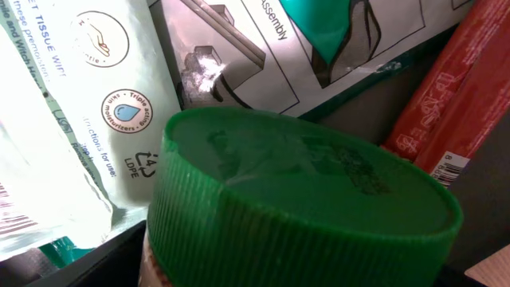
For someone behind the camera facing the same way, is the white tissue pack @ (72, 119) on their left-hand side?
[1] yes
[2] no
1
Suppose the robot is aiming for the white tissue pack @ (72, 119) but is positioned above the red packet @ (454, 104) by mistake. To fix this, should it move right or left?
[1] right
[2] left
2
